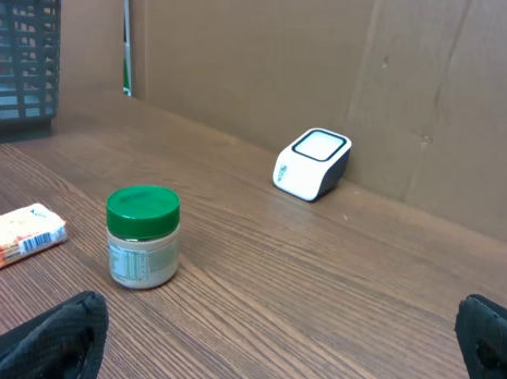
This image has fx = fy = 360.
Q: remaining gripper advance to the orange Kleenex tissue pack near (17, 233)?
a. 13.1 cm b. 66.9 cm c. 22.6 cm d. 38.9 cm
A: c
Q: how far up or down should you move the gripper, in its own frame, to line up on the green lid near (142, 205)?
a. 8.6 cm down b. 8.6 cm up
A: a
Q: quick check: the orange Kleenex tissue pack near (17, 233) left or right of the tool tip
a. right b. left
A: b
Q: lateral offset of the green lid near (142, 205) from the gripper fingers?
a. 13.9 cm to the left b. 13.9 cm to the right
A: a
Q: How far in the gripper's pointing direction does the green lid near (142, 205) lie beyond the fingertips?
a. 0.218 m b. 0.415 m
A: a
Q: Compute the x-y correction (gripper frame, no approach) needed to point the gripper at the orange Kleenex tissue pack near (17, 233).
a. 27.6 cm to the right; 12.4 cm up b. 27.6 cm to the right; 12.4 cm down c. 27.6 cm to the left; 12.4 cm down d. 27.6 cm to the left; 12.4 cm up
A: c
